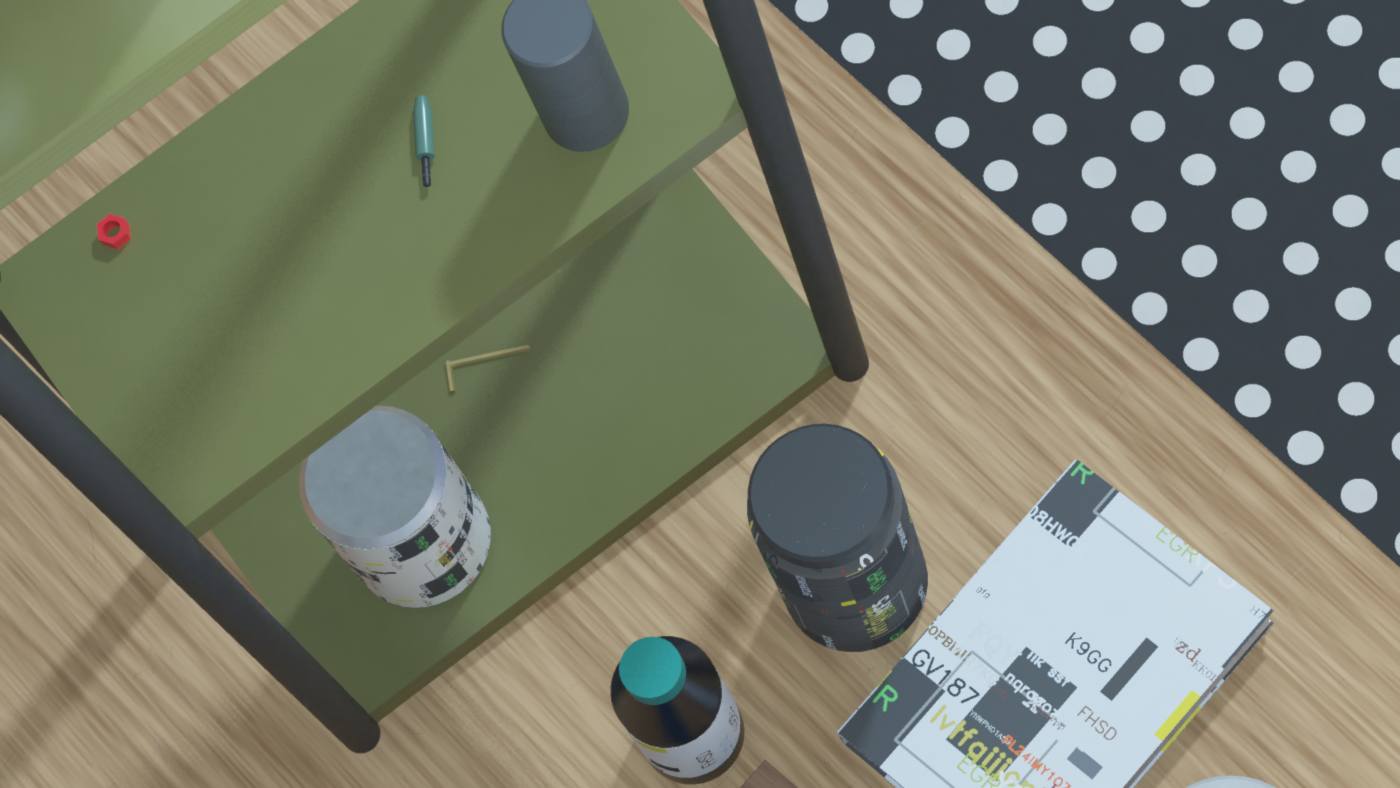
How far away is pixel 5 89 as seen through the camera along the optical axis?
115.9 cm

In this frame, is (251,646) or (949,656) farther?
(949,656)

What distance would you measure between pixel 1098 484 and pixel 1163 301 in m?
0.730

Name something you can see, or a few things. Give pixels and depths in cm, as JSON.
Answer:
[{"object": "cylinder", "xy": [566, 71], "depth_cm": 139.2}, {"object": "can", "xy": [397, 509], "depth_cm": 164.2}]

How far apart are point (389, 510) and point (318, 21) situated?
368mm

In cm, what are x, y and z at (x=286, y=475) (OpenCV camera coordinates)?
(-21.8, 4.3, 177.8)

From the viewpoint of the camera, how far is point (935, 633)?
1.686 meters

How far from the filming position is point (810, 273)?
1.625 metres

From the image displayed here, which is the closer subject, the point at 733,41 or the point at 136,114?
the point at 733,41

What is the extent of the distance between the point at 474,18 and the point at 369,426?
0.252m

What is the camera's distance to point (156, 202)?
1.490 m

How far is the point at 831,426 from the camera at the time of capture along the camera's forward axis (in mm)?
1595

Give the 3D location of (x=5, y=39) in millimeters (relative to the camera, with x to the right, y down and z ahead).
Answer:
(-240, -123, 1166)

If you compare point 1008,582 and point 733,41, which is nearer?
point 733,41

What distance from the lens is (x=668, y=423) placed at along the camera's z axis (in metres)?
1.753

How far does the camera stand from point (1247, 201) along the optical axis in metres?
2.425

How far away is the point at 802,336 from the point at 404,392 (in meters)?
0.213

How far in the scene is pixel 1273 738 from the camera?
65.51 inches
